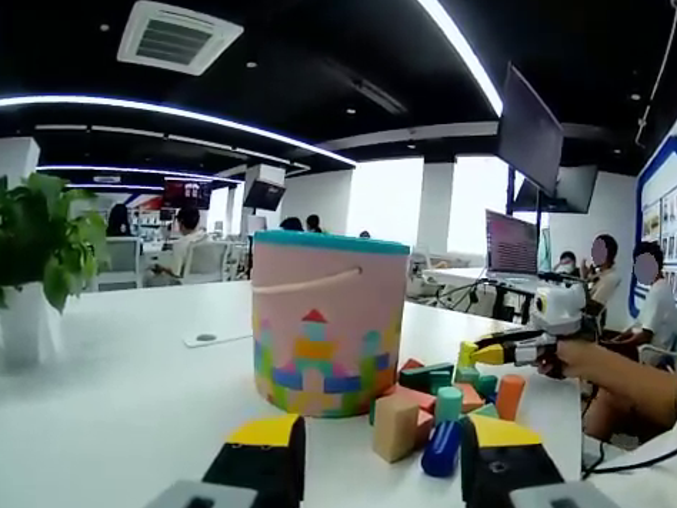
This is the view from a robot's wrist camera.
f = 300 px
Input: Work out how far point (253, 404) is from the camera's viewpoint. Answer in metres.
Output: 0.32 metres.
Input: Work out how far point (574, 240) is from the camera's viewpoint. Answer in metres.
Output: 3.41 metres.
Input: Work out how far point (157, 197) is from the camera's viewpoint. Answer in metres.
Output: 6.14 metres.
Input: Work out how far point (300, 107) is from the camera's viewpoint. Answer in metres.
Output: 4.07 metres.
